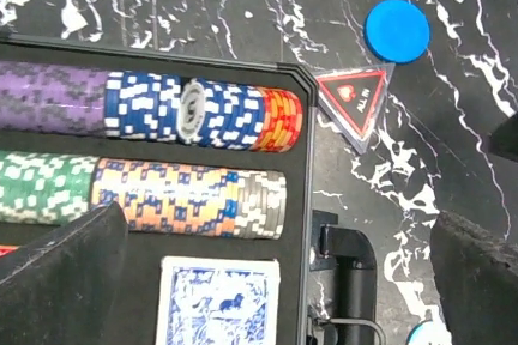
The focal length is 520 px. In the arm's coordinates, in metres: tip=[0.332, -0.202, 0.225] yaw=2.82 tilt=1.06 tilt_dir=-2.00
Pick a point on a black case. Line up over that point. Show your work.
Black case: pixel (302, 223)
Spot straight below the gripper: (231, 233)
Offset right in the picture ≈ 0.042 m
Offset up in the picture ≈ 0.006 m
Picture right, in the arm's axes = (cos(yaw), sin(yaw)) = (cos(2.82), sin(2.82)) = (-0.949, 0.316)
Picture up, in the arm's axes = (-sin(yaw), cos(yaw)) = (-0.316, -0.949)
Move = offset right · picture right + offset up · picture up = 0.042 · (-0.949, 0.316) + 0.006 · (-0.316, -0.949) = (-0.042, 0.008) m
Goal = tip + move = (0.332, -0.202) + (-0.042, 0.008) = (0.290, -0.194) m
Length of the move = √((-0.042)² + 0.008²) = 0.043 m
Lined up before moving (within 0.02 m)? 0.043 ≥ 0.02, so no
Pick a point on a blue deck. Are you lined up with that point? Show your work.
Blue deck: pixel (213, 343)
Spot straight below the gripper: (231, 233)
Offset right in the picture ≈ -0.009 m
Offset up in the picture ≈ -0.060 m
Picture right, in the arm's axes = (cos(yaw), sin(yaw)) = (cos(2.82), sin(2.82)) = (-0.949, 0.316)
Picture up, in the arm's axes = (-sin(yaw), cos(yaw)) = (-0.316, -0.949)
Move = offset right · picture right + offset up · picture up = -0.009 · (-0.949, 0.316) + (-0.060) · (-0.316, -0.949) = (0.028, 0.054) m
Goal = tip + move = (0.332, -0.202) + (0.028, 0.054) = (0.360, -0.148) m
Length of the move = √(0.028² + 0.054²) = 0.061 m
Lined up (within 0.02 m)? 0.061 ≥ 0.02, so no
